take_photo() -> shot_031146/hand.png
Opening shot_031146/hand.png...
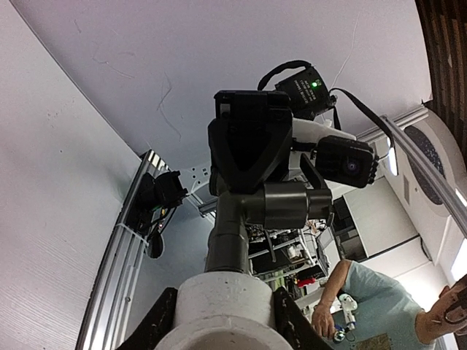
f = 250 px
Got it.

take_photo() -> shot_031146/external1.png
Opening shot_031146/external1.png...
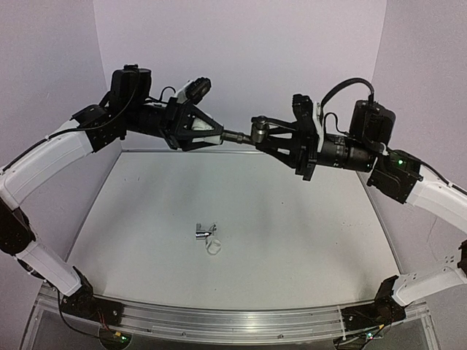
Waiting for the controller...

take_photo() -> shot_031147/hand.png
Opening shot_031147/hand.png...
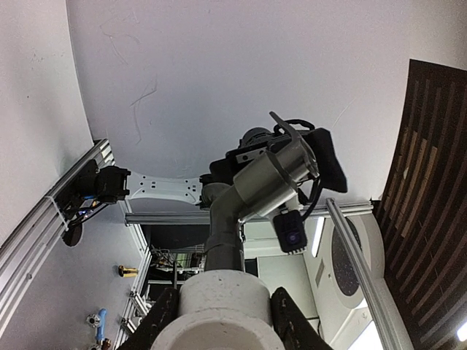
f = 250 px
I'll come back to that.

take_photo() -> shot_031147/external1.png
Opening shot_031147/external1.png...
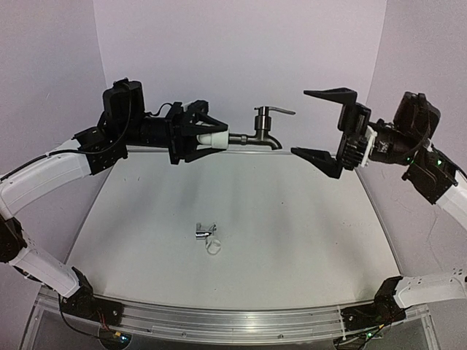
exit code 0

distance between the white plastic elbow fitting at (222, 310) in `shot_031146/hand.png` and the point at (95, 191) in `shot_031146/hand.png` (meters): 0.57
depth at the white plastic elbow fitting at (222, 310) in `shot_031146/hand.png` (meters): 0.07
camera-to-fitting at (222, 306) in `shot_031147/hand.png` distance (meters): 0.07
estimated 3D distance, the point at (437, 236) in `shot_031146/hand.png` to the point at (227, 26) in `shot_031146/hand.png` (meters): 4.48
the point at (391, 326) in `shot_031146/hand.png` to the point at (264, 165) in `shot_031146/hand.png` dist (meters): 0.89
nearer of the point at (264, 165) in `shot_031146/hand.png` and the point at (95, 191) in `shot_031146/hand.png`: point at (264, 165) in `shot_031146/hand.png`
